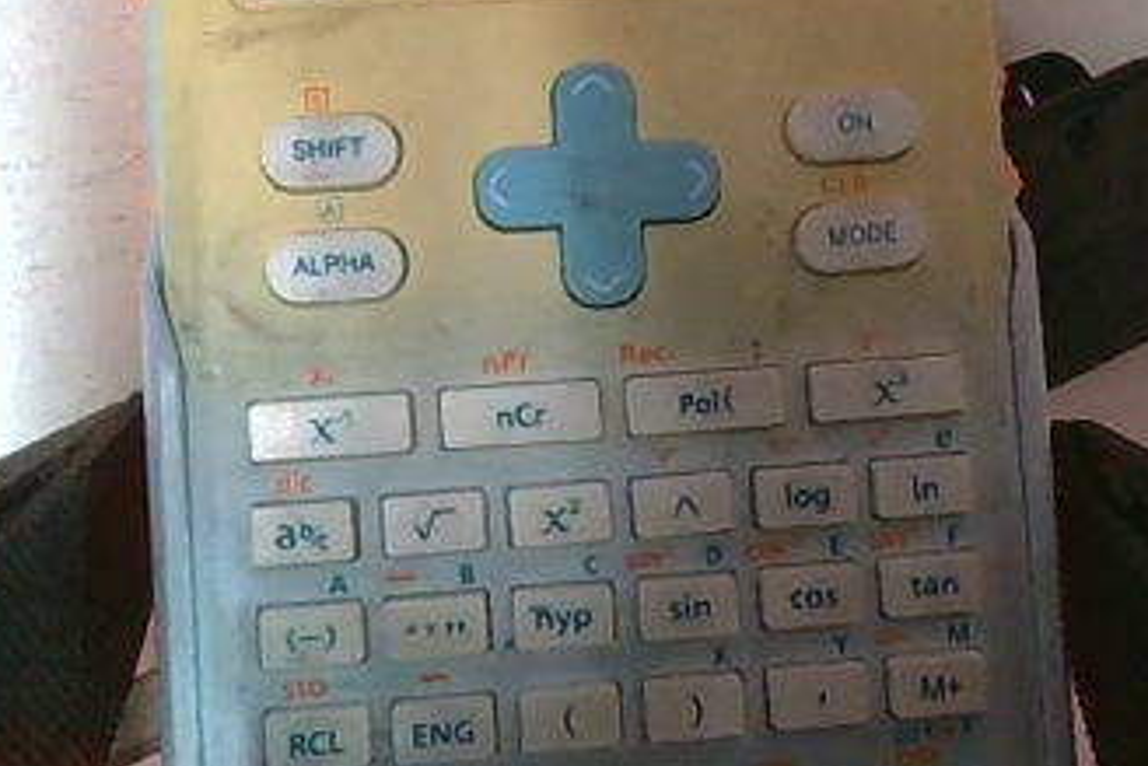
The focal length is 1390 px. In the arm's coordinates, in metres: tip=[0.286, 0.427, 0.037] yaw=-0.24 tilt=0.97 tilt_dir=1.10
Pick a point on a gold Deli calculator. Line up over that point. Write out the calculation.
Gold Deli calculator: pixel (617, 750)
Spot straight below the gripper: (604, 438)
Error right in the picture ≈ -0.009 m
Error up in the picture ≈ -0.024 m
Picture right, in the arm's axes = (cos(yaw), sin(yaw)) = (cos(-0.24), sin(-0.24)) = (0.971, -0.238)
Picture up, in the arm's axes = (-sin(yaw), cos(yaw)) = (0.238, 0.971)
Move = error right * picture right + error up * picture up = -0.009 * (0.971, -0.238) + (-0.024) * (0.238, 0.971) = (-0.014, -0.021) m
Target = tip + move = (0.286, 0.427) + (-0.014, -0.021) = (0.272, 0.406) m
Length of the move = sqrt((-0.014)^2 + (-0.021)^2) = 0.025 m
Lined up already (within 0.02 m)? 0.025 >= 0.02, so no
